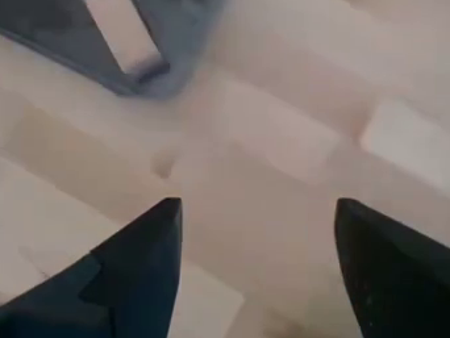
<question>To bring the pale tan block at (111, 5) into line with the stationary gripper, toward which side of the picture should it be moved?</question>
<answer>right</answer>
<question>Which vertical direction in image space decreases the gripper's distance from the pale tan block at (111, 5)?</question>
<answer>up</answer>
